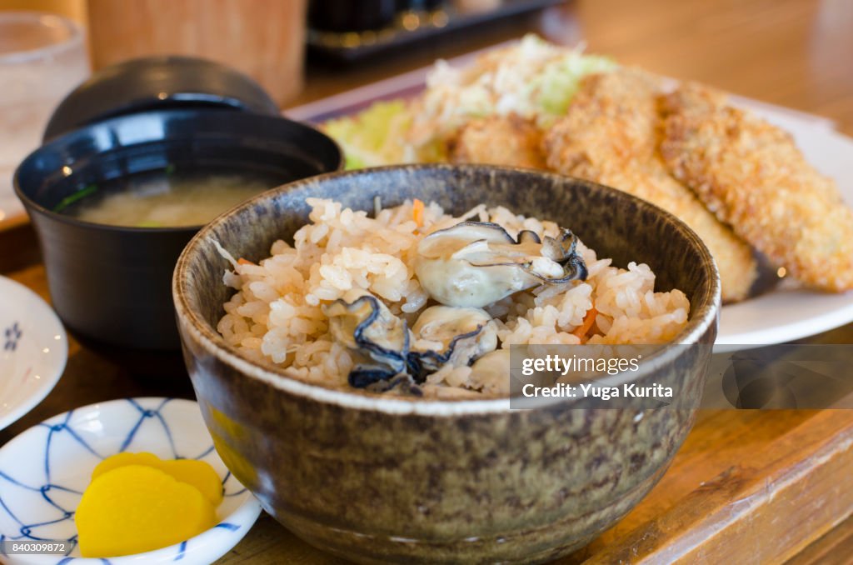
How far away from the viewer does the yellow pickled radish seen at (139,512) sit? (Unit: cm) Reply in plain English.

In this image, the depth of the yellow pickled radish seen at (139,512) is roughly 33.5 centimetres.

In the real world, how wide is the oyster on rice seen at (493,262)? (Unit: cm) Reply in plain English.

Width-wise, the oyster on rice seen at (493,262) comes in at 1.9 centimetres.

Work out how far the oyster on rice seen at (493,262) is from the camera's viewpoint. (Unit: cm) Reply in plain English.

From where the picture was taken, the oyster on rice seen at (493,262) is about 32.7 centimetres away.

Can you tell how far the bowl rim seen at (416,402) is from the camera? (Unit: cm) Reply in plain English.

The z-distance from the camera to the bowl rim seen at (416,402) is 28.1 centimetres.

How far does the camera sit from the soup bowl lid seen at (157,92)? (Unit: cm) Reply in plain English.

The estimated depth of the soup bowl lid seen at (157,92) from the camera is 43.0 centimetres.

